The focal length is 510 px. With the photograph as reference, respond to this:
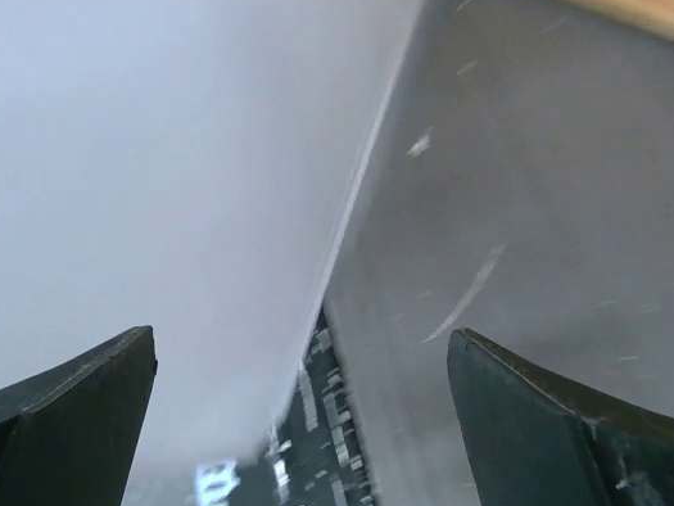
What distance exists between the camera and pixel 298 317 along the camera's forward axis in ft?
1.22

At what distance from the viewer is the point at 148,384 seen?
13.9 cm

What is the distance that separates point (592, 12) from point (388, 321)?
0.852 ft

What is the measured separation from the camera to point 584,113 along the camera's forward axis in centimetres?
35.3

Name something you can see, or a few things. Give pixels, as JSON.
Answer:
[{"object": "panel", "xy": [134, 158]}]

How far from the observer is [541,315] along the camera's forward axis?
12.86 inches

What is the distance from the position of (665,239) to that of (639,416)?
280 millimetres

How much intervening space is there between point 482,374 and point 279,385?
0.26 metres

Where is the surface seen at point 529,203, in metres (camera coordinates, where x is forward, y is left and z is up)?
(0.348, -0.129, 0.033)

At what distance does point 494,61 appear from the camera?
1.254 feet

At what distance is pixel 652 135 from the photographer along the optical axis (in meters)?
0.34

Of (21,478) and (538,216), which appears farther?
(538,216)

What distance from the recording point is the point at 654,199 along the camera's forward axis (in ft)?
1.07

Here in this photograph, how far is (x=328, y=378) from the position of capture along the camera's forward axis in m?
0.36

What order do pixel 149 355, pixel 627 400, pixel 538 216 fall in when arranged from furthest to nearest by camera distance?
pixel 538 216 → pixel 627 400 → pixel 149 355

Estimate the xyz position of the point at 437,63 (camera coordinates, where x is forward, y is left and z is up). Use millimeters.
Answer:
(396, -76, 144)

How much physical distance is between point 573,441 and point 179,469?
1.163 ft
